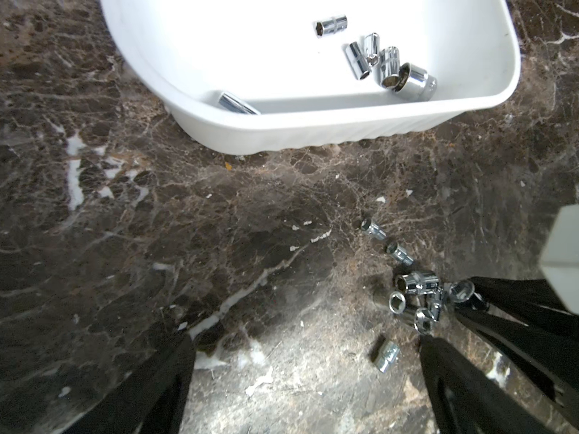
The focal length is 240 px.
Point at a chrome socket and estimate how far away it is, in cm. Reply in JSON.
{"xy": [417, 85], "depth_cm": 19.1}
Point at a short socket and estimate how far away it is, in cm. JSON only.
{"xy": [356, 59], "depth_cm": 19.4}
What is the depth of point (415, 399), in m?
0.17
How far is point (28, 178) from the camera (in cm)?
12.5
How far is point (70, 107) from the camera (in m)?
0.14
